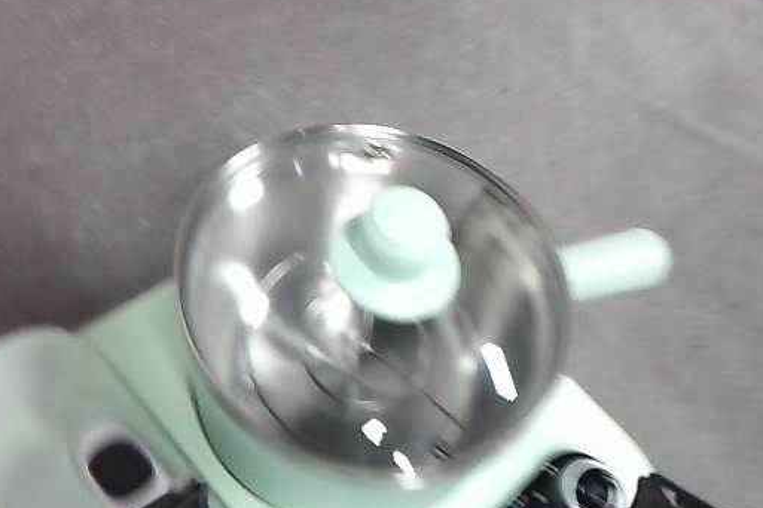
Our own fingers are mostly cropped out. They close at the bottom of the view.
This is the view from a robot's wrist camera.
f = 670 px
Prompt: Along the gripper's forward direction, how far do the fingertips have left to the lid at (374, 291)? Roughly is fine.
Response: About 126 mm.

Prompt: Is the lid at (374, 291) within 37 mm of the gripper's line of approach? Answer yes or no.
Response: Yes.

